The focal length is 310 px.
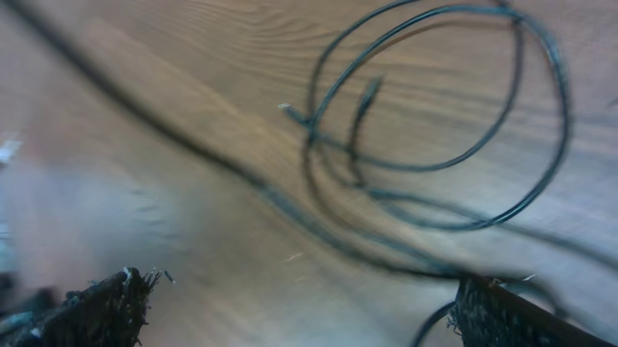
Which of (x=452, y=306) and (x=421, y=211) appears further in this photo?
(x=421, y=211)

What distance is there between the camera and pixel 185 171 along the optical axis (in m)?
0.377

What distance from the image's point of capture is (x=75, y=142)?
53.5 cm

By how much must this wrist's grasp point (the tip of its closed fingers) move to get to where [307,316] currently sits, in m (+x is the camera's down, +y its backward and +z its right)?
(0.084, -0.161, 0.001)

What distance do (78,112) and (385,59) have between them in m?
0.558

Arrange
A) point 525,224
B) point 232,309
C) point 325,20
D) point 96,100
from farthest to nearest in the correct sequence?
point 96,100 > point 325,20 > point 232,309 > point 525,224

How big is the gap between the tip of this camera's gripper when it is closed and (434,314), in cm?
16.1

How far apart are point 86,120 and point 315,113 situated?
452 millimetres

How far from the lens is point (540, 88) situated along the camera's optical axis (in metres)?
0.219

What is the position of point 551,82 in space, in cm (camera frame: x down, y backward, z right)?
(-6.3, -21.7, 17.1)

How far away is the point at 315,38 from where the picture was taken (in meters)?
0.334

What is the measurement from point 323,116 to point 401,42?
0.314 ft

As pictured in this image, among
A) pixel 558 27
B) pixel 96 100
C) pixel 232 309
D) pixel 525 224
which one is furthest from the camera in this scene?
pixel 96 100

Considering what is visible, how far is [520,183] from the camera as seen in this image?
0.210m

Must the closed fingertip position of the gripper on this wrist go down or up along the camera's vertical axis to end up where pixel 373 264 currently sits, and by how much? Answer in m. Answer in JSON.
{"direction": "down", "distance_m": 0.037}

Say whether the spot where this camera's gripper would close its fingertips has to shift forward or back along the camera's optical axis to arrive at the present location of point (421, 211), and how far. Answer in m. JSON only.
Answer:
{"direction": "forward", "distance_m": 0.141}

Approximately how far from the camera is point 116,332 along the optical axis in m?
0.078

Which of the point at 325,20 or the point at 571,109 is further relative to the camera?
the point at 325,20

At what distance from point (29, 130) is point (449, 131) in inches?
31.67

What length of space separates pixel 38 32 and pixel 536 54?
0.851 meters

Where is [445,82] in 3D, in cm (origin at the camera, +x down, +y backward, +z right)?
(-7.3, -25.3, 11.3)

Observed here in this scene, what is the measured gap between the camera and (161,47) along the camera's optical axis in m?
0.481

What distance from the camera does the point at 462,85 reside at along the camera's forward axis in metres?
0.246

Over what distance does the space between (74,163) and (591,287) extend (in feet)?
2.133

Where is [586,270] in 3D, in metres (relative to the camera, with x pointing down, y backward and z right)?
(0.058, -0.182, 0.165)

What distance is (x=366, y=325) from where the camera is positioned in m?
0.233

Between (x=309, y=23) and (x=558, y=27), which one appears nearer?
(x=558, y=27)
